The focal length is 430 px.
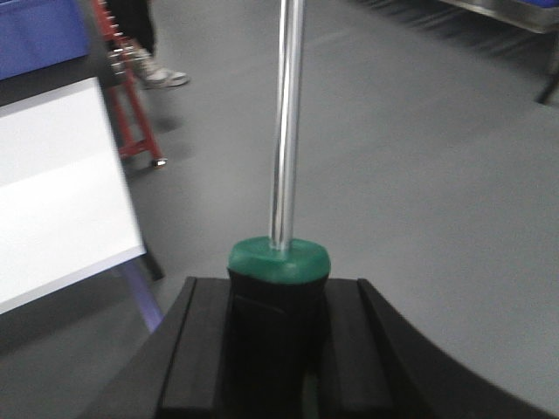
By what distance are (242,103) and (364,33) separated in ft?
3.285

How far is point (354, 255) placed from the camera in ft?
4.935

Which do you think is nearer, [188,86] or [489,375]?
[489,375]

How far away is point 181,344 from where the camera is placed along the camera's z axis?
0.276ft

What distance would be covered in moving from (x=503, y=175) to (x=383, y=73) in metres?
0.966

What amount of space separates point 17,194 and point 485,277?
4.221 ft

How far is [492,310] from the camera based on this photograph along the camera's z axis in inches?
50.29

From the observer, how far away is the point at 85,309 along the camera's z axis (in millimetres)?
1551

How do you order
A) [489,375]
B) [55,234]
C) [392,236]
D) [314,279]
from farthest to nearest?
[392,236]
[489,375]
[55,234]
[314,279]

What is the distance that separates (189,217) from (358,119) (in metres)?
0.942

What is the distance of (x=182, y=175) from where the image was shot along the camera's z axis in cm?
198.9

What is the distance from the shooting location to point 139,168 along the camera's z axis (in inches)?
81.77

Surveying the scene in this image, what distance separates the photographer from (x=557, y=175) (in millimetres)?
1628

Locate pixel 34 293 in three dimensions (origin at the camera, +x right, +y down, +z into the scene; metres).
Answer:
(-0.358, 0.148, 0.638)

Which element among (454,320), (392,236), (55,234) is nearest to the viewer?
(55,234)

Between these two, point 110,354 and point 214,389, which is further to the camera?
point 110,354

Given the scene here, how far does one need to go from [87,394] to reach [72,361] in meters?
0.145

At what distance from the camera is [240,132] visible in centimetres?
217.4

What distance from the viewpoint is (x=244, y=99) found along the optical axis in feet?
7.906

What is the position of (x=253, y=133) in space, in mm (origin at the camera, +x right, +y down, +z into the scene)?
(-127, -300, 2150)

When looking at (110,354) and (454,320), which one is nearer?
(454,320)

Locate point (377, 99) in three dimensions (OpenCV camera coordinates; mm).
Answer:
(500, -474, 2200)

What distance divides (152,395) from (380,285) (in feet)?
4.598
